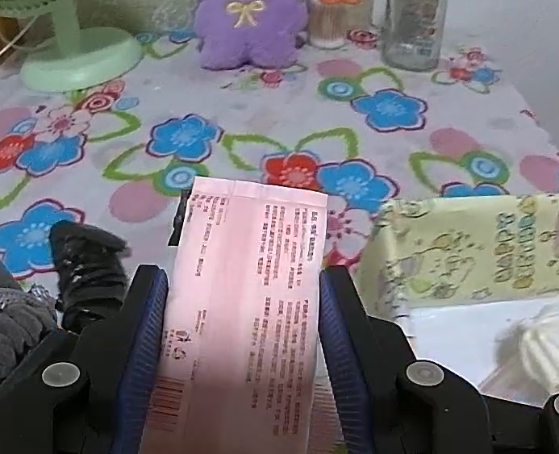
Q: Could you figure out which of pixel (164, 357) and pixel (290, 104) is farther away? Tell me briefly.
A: I'd go with pixel (290, 104).
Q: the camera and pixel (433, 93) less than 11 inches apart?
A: No
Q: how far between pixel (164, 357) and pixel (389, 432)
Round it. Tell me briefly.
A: The distance is about 2 inches.
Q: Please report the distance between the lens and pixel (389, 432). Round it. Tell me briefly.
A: It's about 3 inches away.
